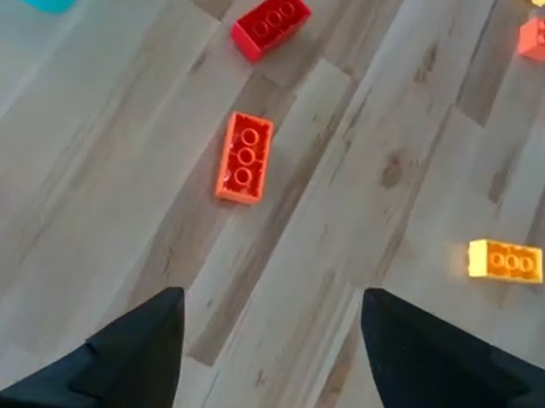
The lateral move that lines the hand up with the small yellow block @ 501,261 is 22.2 centimeters right.
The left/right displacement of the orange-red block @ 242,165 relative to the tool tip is 0.9 centimeters left.
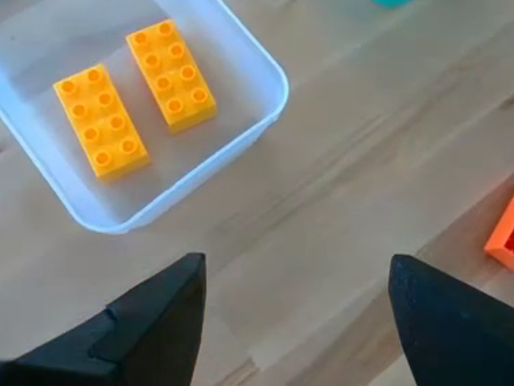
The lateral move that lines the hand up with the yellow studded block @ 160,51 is 7.5 centimeters left.
